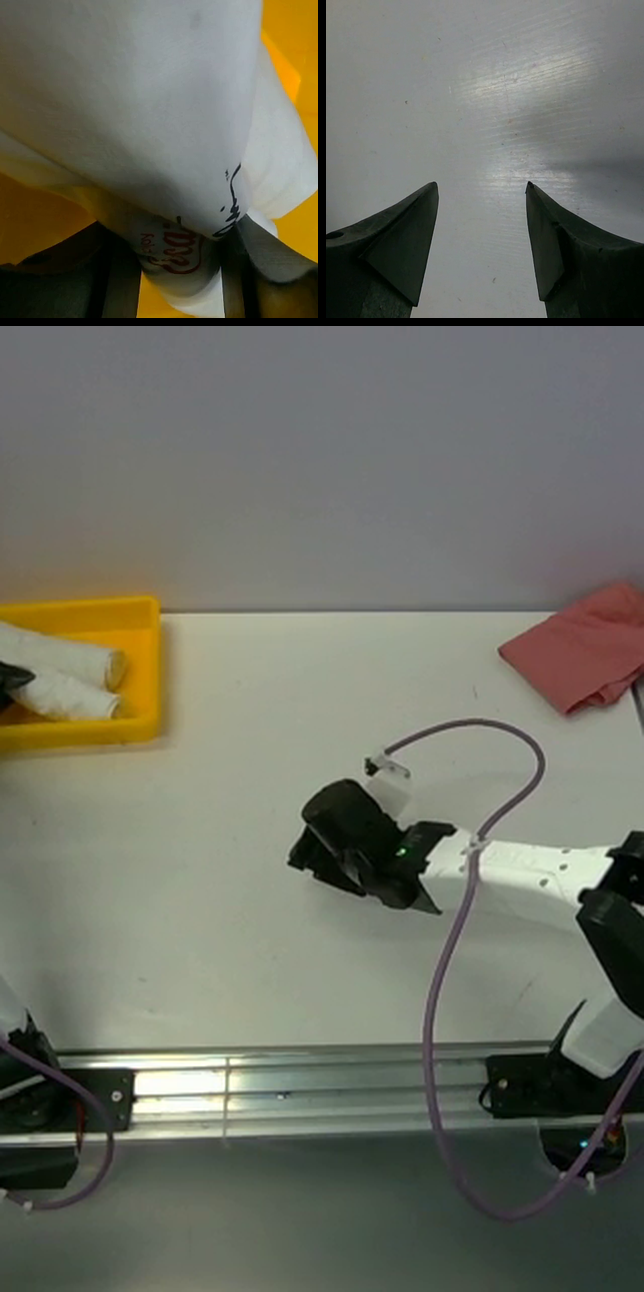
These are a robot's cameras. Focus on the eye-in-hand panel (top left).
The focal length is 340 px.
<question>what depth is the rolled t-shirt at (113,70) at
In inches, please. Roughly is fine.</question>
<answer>approx. 3in</answer>
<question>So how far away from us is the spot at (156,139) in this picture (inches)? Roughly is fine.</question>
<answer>approx. 3in</answer>
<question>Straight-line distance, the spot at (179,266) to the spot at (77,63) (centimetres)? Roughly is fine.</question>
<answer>approx. 7cm</answer>
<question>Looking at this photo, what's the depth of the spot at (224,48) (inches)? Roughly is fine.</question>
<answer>approx. 3in</answer>
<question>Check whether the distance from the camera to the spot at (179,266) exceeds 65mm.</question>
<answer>yes</answer>
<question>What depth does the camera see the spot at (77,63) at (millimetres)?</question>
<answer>approx. 66mm</answer>
